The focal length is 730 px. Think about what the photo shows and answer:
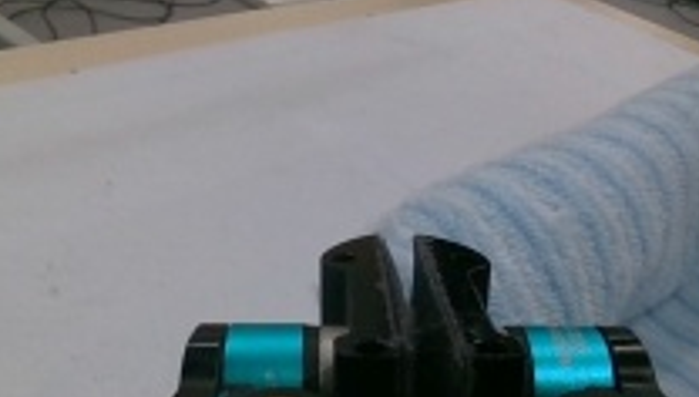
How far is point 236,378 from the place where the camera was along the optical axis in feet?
0.27

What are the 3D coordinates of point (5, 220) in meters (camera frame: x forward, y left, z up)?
(0.244, 0.117, -0.007)

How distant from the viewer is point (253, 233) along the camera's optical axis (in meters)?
0.26

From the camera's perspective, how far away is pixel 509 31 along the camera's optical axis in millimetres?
501

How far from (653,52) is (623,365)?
494 millimetres

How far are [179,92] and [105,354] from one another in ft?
0.56

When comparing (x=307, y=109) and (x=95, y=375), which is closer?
(x=95, y=375)

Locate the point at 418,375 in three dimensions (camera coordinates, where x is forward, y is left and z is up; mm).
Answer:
(85, -8, -21)

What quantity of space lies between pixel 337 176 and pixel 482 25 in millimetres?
243

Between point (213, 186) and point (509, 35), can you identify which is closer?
point (213, 186)

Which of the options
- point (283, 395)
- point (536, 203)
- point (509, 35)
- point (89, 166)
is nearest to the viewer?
point (283, 395)

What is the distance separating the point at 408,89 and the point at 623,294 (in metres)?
0.23

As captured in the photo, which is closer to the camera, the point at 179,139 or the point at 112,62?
the point at 179,139

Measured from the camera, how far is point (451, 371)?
0.08m

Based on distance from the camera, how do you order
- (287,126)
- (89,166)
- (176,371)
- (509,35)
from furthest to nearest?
(509,35) → (287,126) → (89,166) → (176,371)

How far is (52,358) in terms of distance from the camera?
197 mm

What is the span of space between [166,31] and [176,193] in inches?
6.27

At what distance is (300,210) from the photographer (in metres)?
0.28

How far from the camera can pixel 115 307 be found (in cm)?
21.9

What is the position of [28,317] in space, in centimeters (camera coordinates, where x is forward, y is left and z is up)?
(20.9, 9.4, -3.5)

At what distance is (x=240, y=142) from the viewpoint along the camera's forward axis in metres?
0.32

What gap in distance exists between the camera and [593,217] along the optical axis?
183mm

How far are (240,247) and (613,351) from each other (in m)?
0.19
